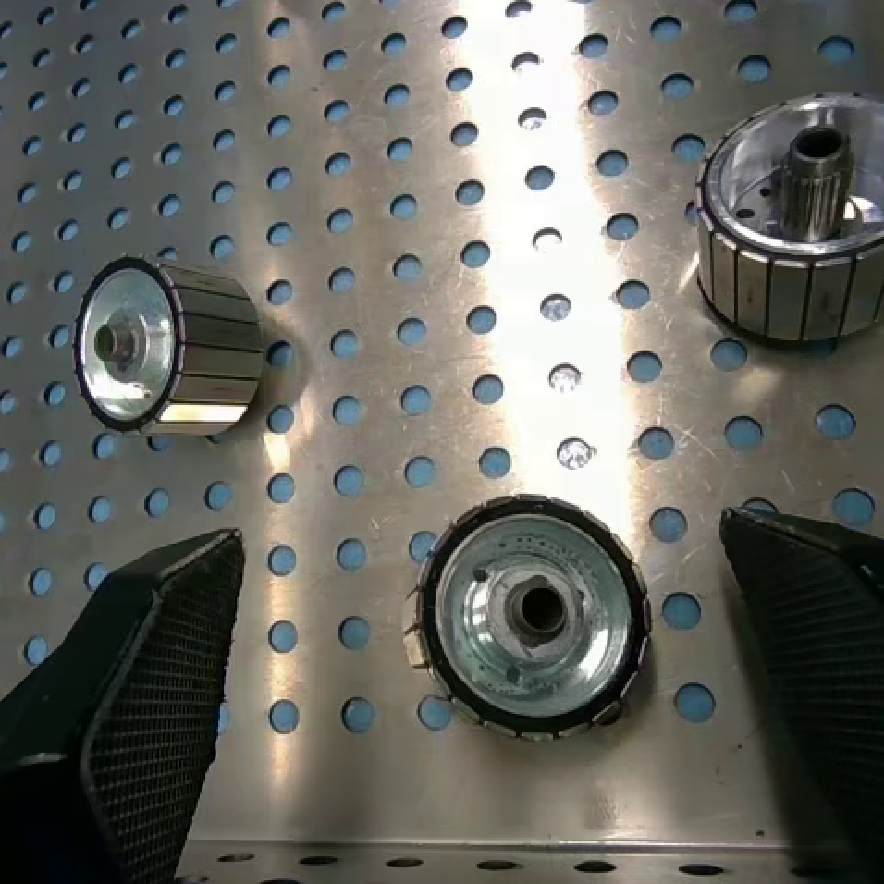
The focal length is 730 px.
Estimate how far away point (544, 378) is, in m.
0.141
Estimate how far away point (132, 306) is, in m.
0.147
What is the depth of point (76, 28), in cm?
21.0
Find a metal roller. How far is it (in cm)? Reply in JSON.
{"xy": [167, 333], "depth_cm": 14.2}
